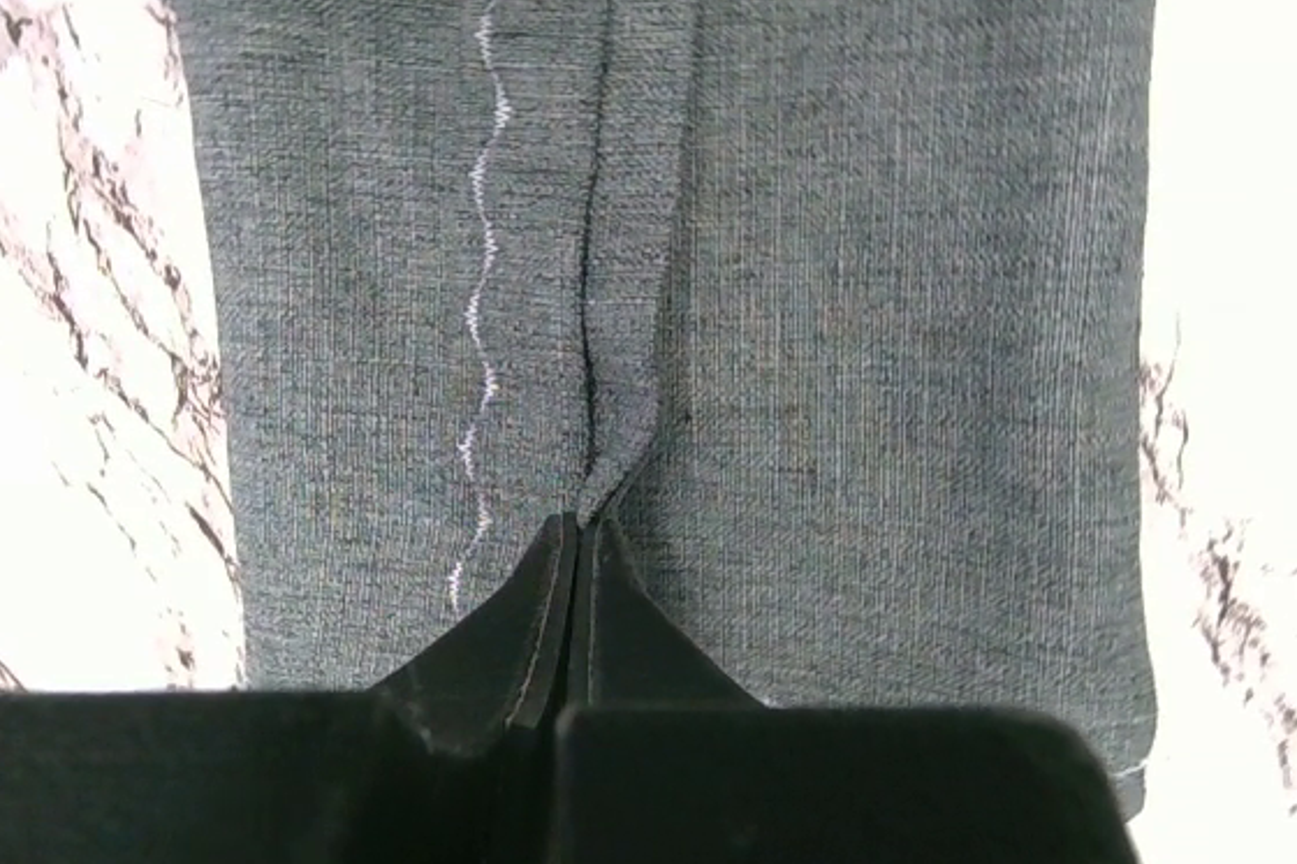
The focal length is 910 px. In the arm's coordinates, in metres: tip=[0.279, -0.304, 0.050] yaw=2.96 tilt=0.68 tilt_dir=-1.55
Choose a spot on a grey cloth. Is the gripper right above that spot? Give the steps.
Grey cloth: pixel (783, 130)
Spot straight below the gripper: (617, 486)
Error right in the picture ≈ 0.031 m
Error up in the picture ≈ 0.066 m
Picture right, in the arm's axes = (cos(yaw), sin(yaw)) = (cos(2.96), sin(2.96)) = (-0.984, 0.181)
Picture up, in the arm's axes = (-sin(yaw), cos(yaw)) = (-0.181, -0.984)
Move = error right × picture right + error up × picture up = 0.031 × (-0.984, 0.181) + 0.066 × (-0.181, -0.984) = (-0.042, -0.059) m
Goal = tip + move = (0.279, -0.304) + (-0.042, -0.059) = (0.237, -0.363) m
Distance to move = √((-0.042)² + (-0.059)²) = 0.072 m
Lined up (within 0.02 m)? 0.072 ≥ 0.02, so no
